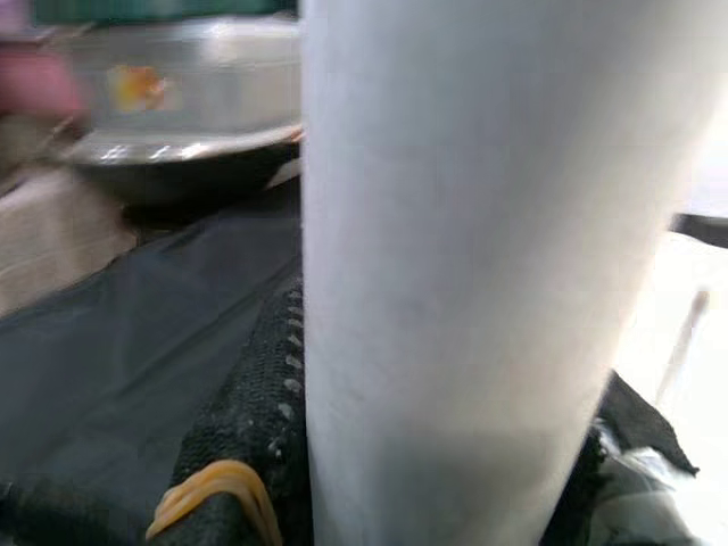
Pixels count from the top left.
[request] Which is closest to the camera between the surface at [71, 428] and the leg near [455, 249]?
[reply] Of the surface at [71, 428] and the leg near [455, 249], the lower depth value goes to the leg near [455, 249].
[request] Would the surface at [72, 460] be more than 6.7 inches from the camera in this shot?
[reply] yes
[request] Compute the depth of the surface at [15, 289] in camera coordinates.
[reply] Measured from the camera, the surface at [15, 289] is 681 millimeters away.
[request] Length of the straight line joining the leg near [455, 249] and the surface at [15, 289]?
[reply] distance from the leg near [455, 249] to the surface at [15, 289] is roughly 824 millimeters
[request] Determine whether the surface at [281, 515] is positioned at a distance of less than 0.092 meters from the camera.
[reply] yes
